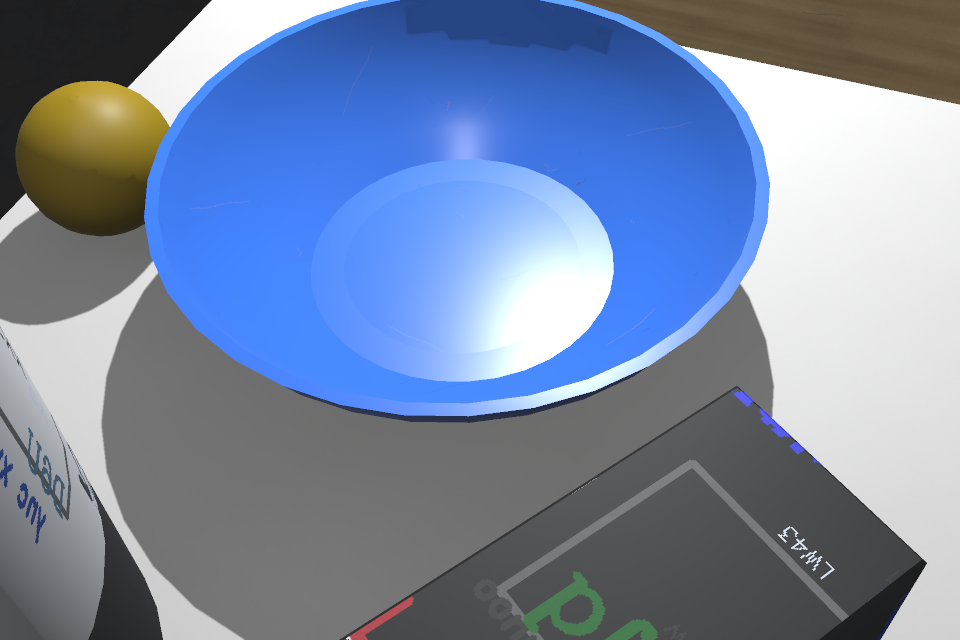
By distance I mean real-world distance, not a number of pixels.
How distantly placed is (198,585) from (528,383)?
83 millimetres

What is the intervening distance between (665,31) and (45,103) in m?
0.319

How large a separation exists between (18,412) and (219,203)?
0.121 m

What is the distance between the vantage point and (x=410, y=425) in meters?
0.249

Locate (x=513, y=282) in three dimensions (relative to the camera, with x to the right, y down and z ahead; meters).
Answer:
(0.008, -0.009, 0.271)

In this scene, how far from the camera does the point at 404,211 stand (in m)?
0.288

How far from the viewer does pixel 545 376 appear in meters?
0.246

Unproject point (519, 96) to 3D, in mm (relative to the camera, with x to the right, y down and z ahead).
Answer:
(11, -62, 300)

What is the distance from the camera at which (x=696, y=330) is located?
21.7 cm

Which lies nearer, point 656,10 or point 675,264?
point 675,264

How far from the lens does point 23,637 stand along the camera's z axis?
15.6 cm

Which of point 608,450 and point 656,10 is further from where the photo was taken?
point 656,10

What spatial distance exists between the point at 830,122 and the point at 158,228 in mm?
191

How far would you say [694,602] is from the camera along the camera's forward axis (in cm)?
17.6

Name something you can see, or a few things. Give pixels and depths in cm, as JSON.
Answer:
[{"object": "ball", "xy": [90, 156], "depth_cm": 26.2}]

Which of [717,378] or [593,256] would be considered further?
[593,256]

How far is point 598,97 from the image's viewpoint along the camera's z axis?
291 millimetres

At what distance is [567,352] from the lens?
10.01 inches
